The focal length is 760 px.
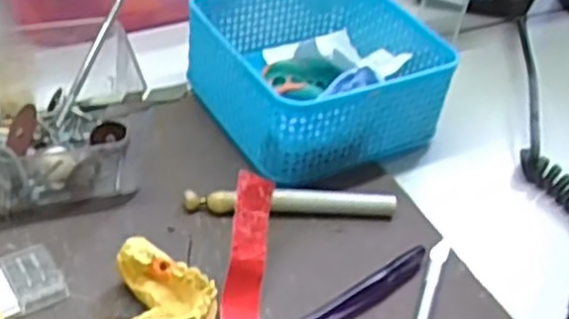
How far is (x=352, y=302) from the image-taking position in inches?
14.86

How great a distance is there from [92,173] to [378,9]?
0.743ft

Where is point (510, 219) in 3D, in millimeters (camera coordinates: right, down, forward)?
(144, 38, 490)

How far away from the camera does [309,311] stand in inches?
14.82

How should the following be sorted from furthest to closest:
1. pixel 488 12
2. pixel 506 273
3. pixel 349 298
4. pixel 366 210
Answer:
pixel 488 12 > pixel 506 273 > pixel 366 210 > pixel 349 298

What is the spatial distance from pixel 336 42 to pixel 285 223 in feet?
0.563

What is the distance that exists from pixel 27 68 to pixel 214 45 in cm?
12.8

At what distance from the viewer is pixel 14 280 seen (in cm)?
36.6

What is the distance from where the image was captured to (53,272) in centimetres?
37.3

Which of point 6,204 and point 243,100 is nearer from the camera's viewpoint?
point 6,204

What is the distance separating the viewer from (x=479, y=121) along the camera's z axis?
0.544m

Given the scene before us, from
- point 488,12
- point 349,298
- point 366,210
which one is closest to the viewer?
point 349,298

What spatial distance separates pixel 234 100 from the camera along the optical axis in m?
0.449

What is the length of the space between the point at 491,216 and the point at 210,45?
21.3cm

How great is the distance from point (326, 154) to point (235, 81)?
0.068m

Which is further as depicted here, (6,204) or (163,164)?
(163,164)

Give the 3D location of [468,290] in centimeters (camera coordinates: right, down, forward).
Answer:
(9.6, 6.9, 40.1)

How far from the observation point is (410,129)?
0.470 meters

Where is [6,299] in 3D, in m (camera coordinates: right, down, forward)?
(-0.134, 0.068, 0.365)

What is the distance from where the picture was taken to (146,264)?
36.3cm

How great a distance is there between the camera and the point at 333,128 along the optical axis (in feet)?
1.403

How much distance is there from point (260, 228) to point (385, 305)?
76 mm

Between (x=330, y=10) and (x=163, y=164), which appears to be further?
(x=330, y=10)
